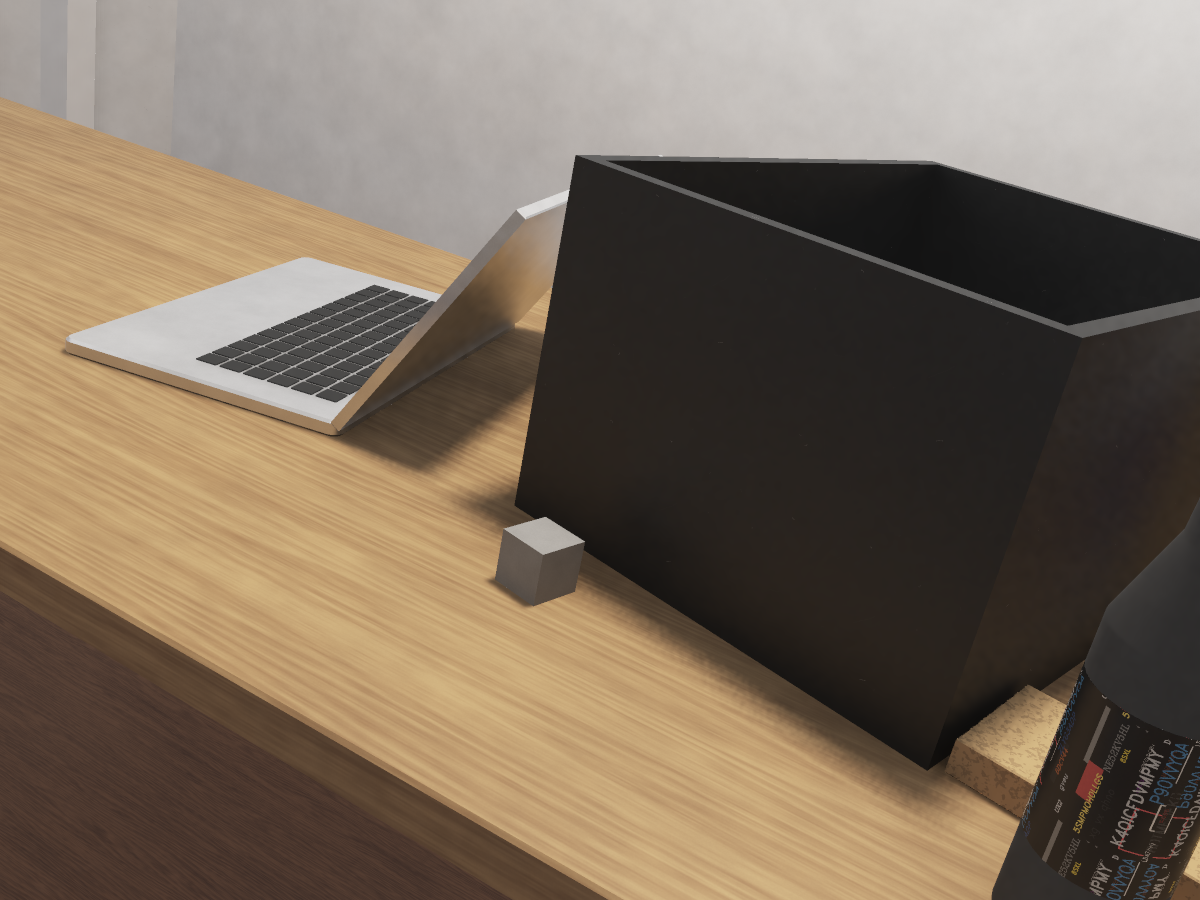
If I'm looking through this camera, how far away is the laptop at <332, 329> (centimeters)?

94.9

depth of the cube at <539, 560>
In centimeters, please.

63.5

Order the spot at pixel <105, 514> and the spot at pixel <941, 512> by distance to the camera: which is closest?

spot at pixel <941, 512>

Of the spot at pixel <1040, 317> and the spot at pixel <987, 252>, which has the smaller depth?

spot at pixel <1040, 317>

Checking: how far is the spot at pixel <307, 741> from my camera right now (centimeters)?

52.5

Does the spot at pixel <578, 393> lie farther from the camera than the spot at pixel <565, 734>?

Yes

